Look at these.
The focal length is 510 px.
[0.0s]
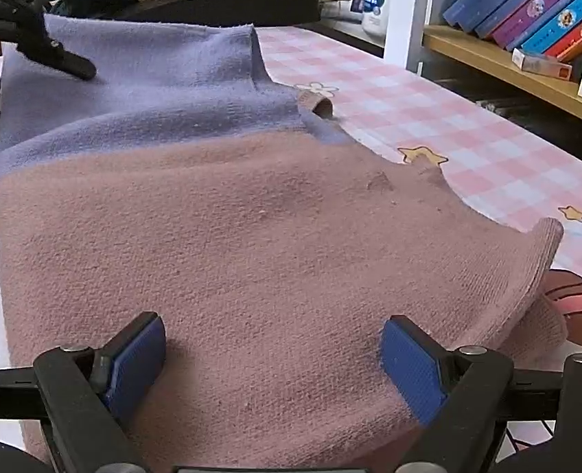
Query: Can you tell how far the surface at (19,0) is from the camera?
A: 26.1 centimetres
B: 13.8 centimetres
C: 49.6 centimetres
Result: A
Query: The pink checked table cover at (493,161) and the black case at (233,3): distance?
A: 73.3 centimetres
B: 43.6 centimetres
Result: B
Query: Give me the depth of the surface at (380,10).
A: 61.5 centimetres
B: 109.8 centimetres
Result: A
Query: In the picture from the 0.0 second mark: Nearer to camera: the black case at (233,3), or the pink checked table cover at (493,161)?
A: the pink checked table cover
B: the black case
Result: A
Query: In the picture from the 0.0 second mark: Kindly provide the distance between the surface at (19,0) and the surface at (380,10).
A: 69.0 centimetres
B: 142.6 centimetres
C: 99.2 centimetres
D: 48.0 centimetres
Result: D
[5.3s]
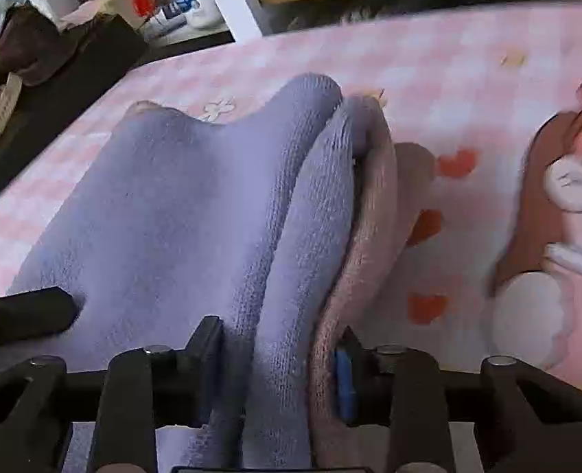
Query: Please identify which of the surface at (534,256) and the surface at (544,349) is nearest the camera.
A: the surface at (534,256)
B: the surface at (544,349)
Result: B
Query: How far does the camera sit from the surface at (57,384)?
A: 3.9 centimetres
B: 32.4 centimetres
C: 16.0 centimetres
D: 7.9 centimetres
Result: D
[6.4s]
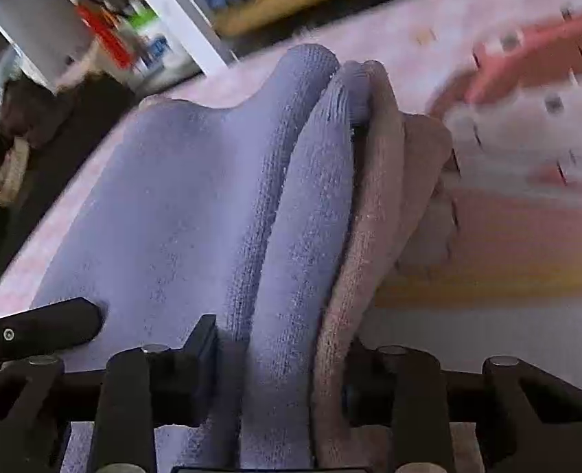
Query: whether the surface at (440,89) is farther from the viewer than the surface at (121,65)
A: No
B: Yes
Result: A
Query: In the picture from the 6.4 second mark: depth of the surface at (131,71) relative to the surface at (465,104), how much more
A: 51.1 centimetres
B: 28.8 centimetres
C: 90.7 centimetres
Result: A
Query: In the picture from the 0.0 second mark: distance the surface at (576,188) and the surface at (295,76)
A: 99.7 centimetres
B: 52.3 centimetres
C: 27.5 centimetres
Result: C
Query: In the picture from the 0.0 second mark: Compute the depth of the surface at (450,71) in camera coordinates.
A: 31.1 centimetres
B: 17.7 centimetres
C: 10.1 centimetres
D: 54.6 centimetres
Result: D
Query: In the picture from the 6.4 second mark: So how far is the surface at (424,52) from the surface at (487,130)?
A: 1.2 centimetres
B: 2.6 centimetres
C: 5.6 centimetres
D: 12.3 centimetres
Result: D
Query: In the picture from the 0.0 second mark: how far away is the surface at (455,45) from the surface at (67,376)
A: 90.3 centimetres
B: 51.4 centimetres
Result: B
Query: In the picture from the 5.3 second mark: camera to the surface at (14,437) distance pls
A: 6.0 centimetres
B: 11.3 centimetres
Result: A
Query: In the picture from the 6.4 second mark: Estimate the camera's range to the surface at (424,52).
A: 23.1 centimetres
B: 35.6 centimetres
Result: B
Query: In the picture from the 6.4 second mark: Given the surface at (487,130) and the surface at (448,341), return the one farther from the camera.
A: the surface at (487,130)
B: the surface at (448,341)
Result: A
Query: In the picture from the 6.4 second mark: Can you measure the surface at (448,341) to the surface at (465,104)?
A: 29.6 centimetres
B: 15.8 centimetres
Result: B
